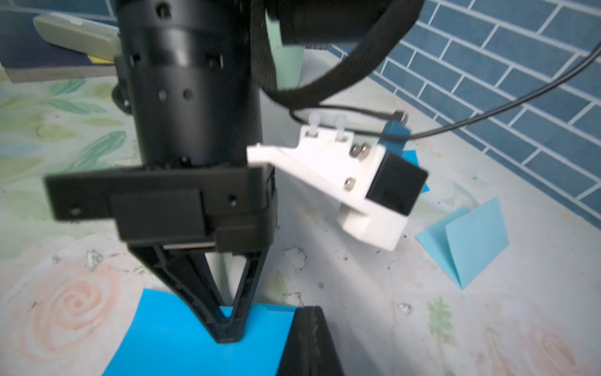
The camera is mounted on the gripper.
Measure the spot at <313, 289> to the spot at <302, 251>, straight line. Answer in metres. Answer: 0.032 metres
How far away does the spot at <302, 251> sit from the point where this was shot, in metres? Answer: 0.191 metres
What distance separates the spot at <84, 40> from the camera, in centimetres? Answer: 28.6 centimetres
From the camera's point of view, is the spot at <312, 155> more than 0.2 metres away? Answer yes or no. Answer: no
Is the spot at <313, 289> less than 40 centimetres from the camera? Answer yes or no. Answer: yes
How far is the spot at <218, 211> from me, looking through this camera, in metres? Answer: 0.073 metres
